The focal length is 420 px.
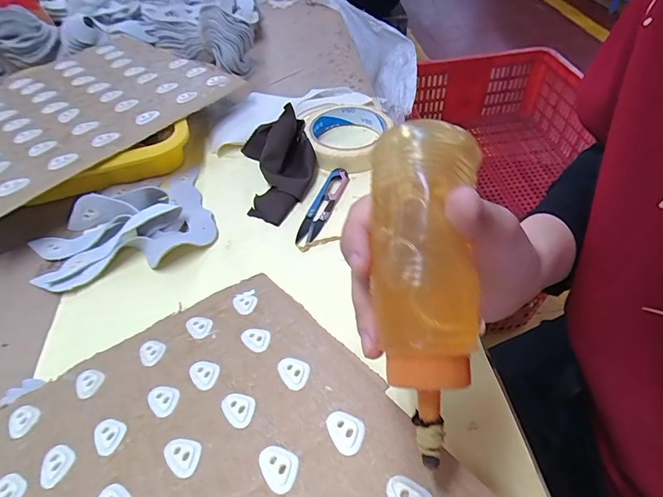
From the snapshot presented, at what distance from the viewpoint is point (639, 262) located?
0.25 m

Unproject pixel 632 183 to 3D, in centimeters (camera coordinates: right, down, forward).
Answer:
(18.3, -4.0, 25.3)

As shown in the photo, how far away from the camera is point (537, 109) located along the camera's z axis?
1.09 m

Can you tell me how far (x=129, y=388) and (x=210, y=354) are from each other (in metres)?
0.05

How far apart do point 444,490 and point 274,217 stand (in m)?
0.27

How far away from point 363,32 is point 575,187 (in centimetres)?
60.4

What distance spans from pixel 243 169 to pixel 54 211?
7.32 inches

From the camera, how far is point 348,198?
0.41 m

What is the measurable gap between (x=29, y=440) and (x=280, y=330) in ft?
0.52

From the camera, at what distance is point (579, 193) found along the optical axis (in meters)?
0.32

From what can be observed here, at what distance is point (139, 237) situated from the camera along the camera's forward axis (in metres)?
0.37

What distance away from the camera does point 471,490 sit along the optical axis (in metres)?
0.18

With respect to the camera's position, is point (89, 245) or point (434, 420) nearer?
point (434, 420)

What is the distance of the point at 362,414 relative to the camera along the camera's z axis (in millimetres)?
222

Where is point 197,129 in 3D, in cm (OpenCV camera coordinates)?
(-15.6, -13.8, 49.6)

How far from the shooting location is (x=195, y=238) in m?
0.37

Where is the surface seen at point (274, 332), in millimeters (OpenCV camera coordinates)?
(-38, 57, 288)

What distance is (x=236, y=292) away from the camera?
0.33m

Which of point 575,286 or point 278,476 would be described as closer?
point 278,476

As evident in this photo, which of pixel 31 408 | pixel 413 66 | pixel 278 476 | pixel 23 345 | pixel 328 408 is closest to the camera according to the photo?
pixel 278 476

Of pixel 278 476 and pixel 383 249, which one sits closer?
pixel 383 249

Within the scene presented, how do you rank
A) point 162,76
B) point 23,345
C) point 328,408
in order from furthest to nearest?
point 162,76 → point 23,345 → point 328,408

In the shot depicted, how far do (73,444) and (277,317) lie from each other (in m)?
0.14
